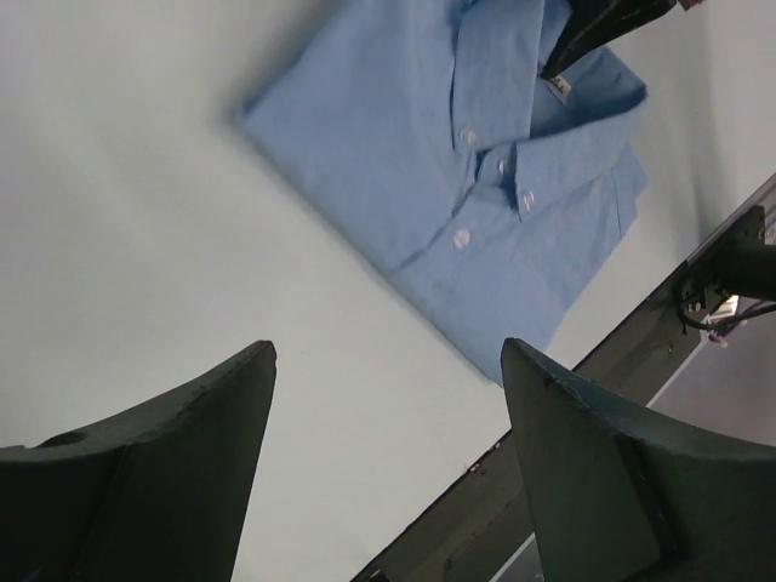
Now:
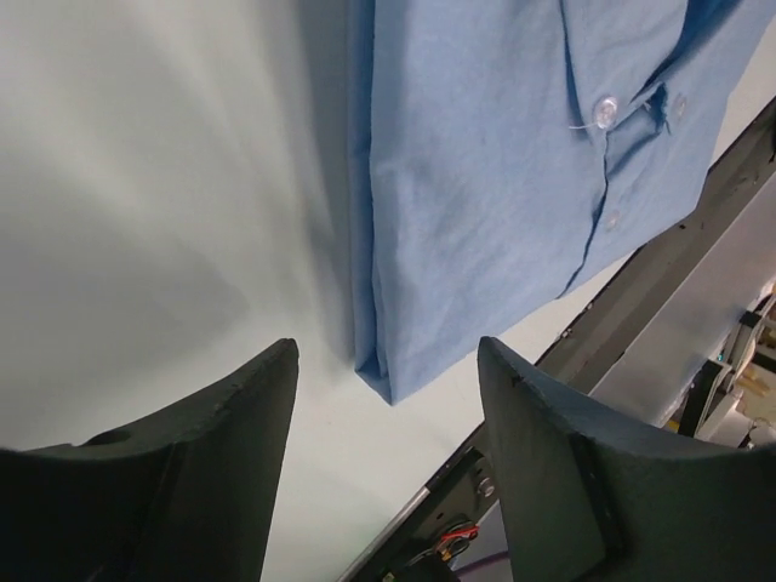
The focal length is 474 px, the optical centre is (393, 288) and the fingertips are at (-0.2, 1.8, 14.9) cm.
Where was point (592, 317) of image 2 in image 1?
[503, 457]
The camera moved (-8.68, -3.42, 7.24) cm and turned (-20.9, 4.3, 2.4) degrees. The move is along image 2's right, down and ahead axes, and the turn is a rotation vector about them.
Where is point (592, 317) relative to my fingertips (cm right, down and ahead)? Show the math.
In image 1: (503, 457)
Lens distortion: small
Without the rotation = (503, 457) rotated by (20.9, -4.3, -2.4) degrees = (464, 273)
Disparity in x = 464 - 592 = -128 px
Pixels from centre = 464 - 393 = 71 px
Depth = (focal length * move right - pixels from centre * move ahead) / disparity = (474 * (-8.68) - 71 * 7.24) / (-128) = (-4114.32 - 514.04) / (-128) = -4628.36 / (-128) = 36.2 cm
Right of the camera = (x - centre x) * depth / focal length = (592 - 393) * 36.2 / 474 = 15.2 cm
Down from the camera = (y - centre y) * depth / focal length = (317 - 288) * 36.2 / 474 = 2.2 cm
From the fingertips = (right, down, depth) - fingertips = (15.2, 2.2, 36.2) - (-0.2, 1.8, 14.9) = (15.4, 0.4, 21.3) cm
Between the fingers? no
